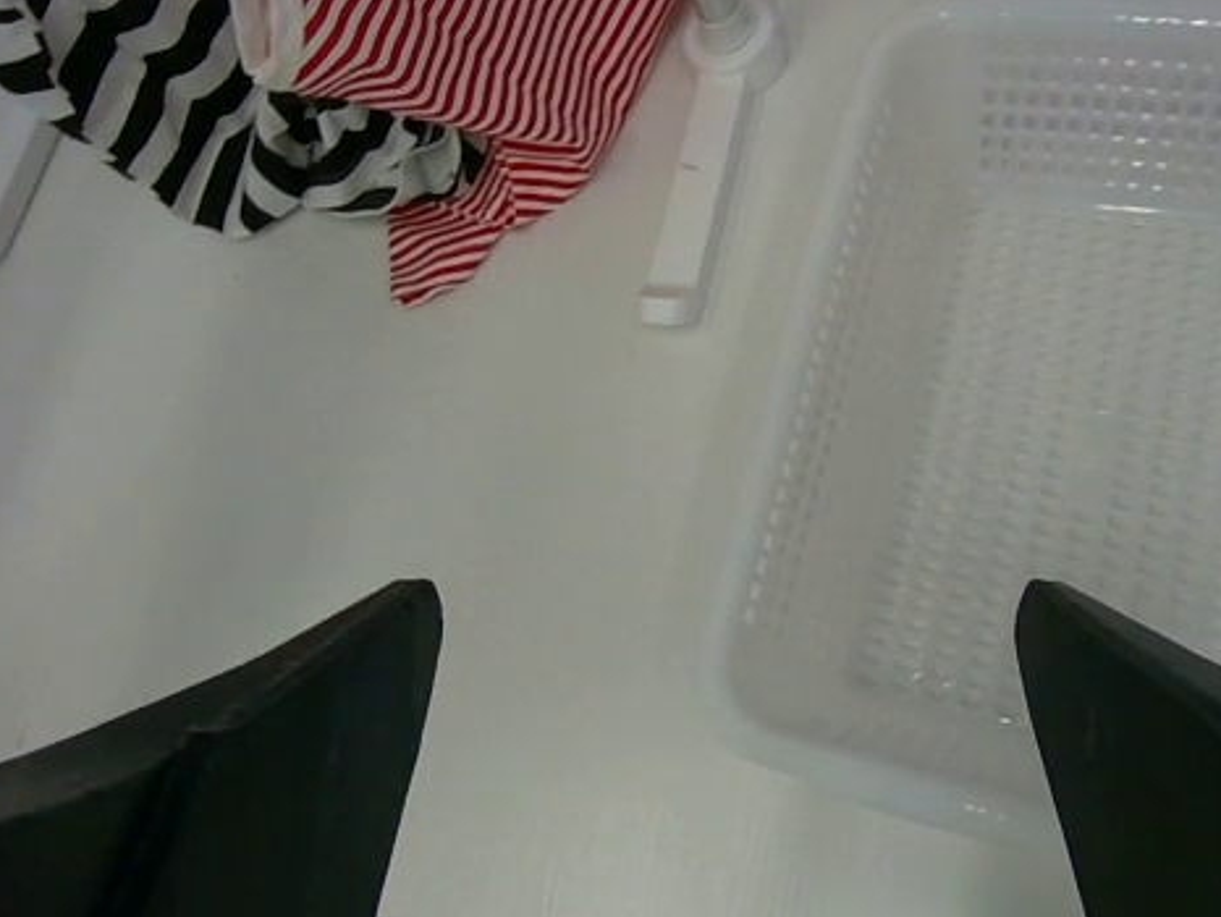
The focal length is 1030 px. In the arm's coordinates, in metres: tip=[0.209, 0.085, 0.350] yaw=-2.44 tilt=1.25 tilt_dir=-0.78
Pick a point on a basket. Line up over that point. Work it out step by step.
Basket: pixel (1159, 297)
Where the gripper would land: (913, 756)
Error right in the picture ≈ 0.124 m
Error up in the picture ≈ 0.218 m
Picture right, in the arm's axes = (cos(yaw), sin(yaw)) = (cos(-2.44), sin(-2.44)) = (-0.764, -0.645)
Picture up, in the arm's axes = (-sin(yaw), cos(yaw)) = (0.645, -0.764)
Move = error right × picture right + error up × picture up = 0.124 × (-0.764, -0.645) + 0.218 × (0.645, -0.764) = (0.046, -0.247) m
Target = tip + move = (0.209, 0.085) + (0.046, -0.247) = (0.255, -0.162) m
Length of the move = √(0.046² + (-0.247)²) = 0.251 m
Lined up already (within 0.02 m)? 0.251 ≥ 0.02, so no
